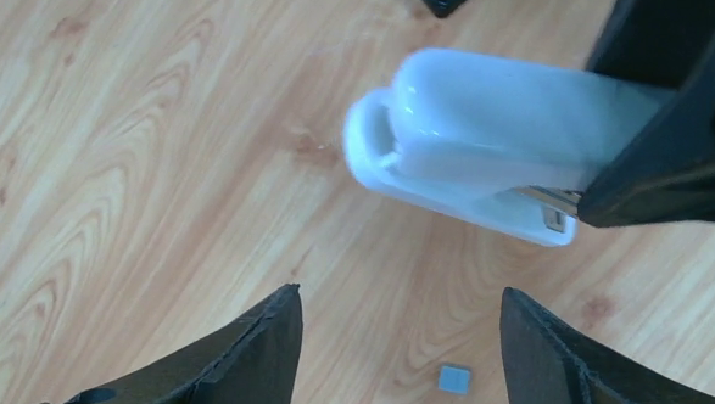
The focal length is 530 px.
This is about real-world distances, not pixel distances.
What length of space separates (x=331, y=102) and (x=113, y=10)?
155mm

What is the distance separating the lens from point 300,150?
0.977 ft

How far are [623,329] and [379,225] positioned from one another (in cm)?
13.2

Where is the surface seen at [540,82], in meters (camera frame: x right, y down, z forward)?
(0.046, -0.030, 0.129)

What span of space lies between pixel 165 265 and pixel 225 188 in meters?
0.059

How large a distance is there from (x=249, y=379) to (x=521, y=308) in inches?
2.48

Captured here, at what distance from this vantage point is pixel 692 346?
9.07 inches

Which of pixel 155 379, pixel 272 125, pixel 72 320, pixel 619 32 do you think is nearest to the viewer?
pixel 155 379

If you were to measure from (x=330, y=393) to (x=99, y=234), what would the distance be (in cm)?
17.2

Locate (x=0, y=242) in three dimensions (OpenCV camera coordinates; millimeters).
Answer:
(-226, 27, 352)

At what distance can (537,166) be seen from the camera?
0.425ft

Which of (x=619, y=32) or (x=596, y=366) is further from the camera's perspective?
(x=619, y=32)

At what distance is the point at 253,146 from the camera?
0.306 meters

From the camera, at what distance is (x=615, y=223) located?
0.138m

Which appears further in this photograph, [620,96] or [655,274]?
[655,274]

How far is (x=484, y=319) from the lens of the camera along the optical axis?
26.0cm

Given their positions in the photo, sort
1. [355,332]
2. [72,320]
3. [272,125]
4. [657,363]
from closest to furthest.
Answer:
1. [657,363]
2. [355,332]
3. [272,125]
4. [72,320]

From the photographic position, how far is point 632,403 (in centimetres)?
6.7

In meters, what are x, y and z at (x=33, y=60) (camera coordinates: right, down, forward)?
(-0.204, -0.089, 0.356)

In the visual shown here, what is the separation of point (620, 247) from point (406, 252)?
0.350 ft

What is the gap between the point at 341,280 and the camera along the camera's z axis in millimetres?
284

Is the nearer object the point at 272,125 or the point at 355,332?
the point at 355,332

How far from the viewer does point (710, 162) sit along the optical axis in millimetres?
82
